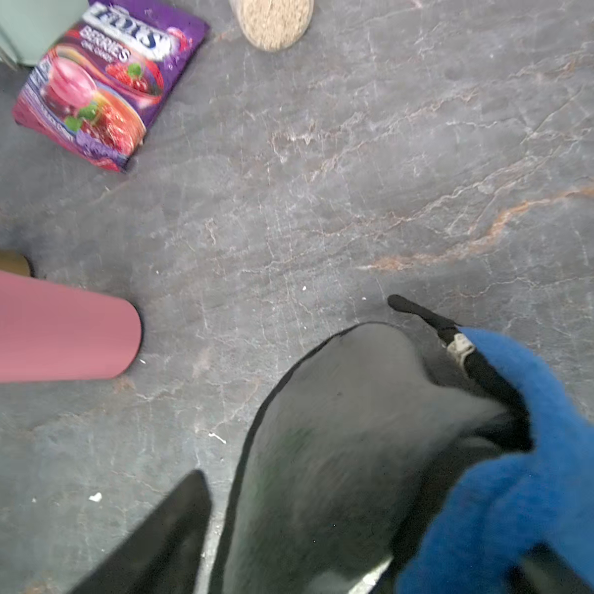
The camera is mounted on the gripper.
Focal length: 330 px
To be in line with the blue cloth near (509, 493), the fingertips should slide 3.6 cm to the right.
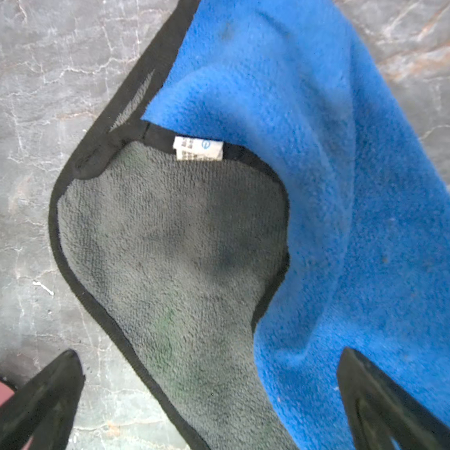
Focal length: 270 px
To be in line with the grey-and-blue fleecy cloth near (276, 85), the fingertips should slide 2.3 cm to the right.
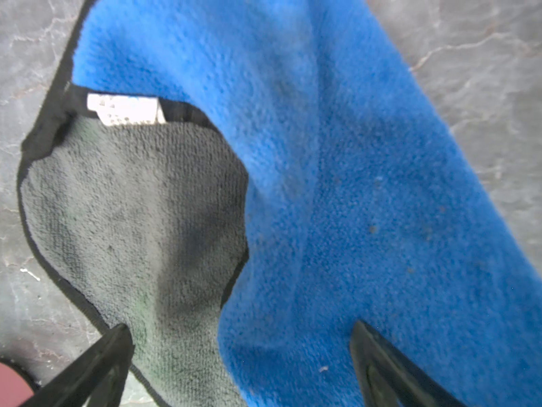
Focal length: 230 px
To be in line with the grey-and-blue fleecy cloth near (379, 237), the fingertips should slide 5.1 cm to the right.
